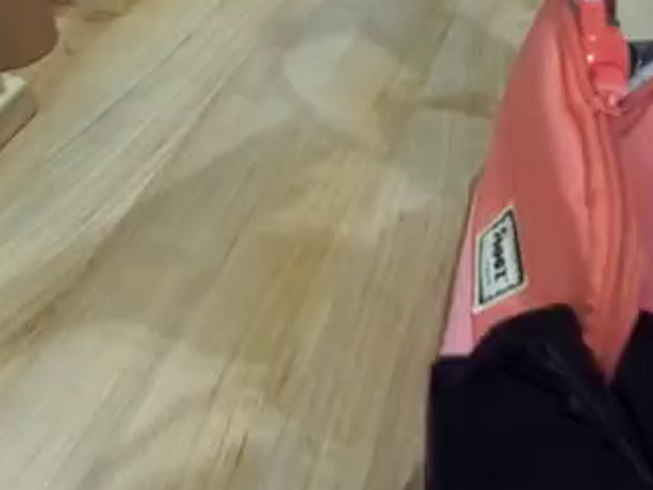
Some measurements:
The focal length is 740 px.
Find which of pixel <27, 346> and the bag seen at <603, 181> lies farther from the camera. Pixel <27, 346> sits farther back.
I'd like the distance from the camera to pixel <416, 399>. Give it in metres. Depth: 0.248 m.
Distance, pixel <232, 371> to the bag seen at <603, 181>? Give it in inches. Straight line: 5.3 in.
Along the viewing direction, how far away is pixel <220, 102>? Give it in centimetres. Somewhere near 35.7 cm.
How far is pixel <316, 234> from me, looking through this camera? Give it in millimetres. The camera is 300 mm from pixel <316, 234>.
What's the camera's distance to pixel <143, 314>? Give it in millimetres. Roughly 270 mm from the viewpoint.
